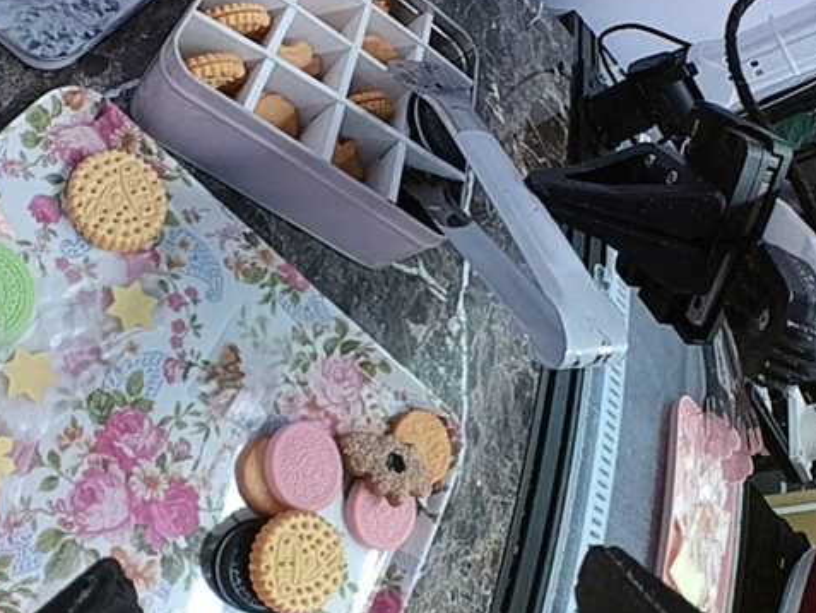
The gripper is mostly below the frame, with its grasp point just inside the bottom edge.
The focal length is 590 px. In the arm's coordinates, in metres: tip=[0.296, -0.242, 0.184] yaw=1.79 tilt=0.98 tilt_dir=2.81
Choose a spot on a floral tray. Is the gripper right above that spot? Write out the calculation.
Floral tray: pixel (129, 475)
Spot straight below the gripper: (113, 529)
Gap right in the picture ~ 0.006 m
Gap up in the picture ~ 0.024 m
Picture right, in the arm's axes = (cos(yaw), sin(yaw)) = (cos(1.79), sin(1.79)) = (-0.217, 0.976)
Picture up, in the arm's axes = (-sin(yaw), cos(yaw)) = (-0.976, -0.217)
Move = gap right * picture right + gap up * picture up = 0.006 * (-0.217, 0.976) + 0.024 * (-0.976, -0.217) = (-0.025, 0.001) m
Target = tip + move = (0.296, -0.242) + (-0.025, 0.001) = (0.271, -0.241) m
Length of the move = sqrt((-0.025)**2 + 0.001**2) = 0.025 m
Lined up (within 0.02 m)? 0.025 >= 0.02, so no
